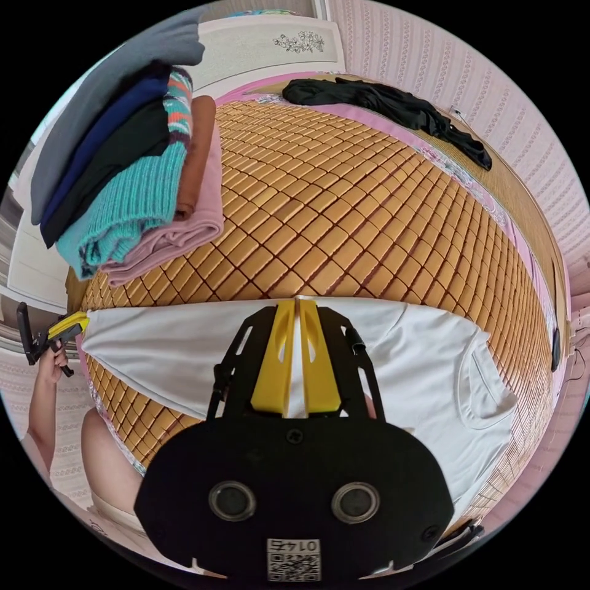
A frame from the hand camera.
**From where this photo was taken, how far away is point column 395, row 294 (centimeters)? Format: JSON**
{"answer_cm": 18.9}

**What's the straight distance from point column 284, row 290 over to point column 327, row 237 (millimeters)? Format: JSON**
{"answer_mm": 88}

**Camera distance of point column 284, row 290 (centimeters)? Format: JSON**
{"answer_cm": 19.8}

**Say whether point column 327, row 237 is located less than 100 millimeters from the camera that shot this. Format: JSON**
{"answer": false}

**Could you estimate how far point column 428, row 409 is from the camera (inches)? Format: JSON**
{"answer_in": 5.9}

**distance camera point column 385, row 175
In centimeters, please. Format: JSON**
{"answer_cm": 23.0}

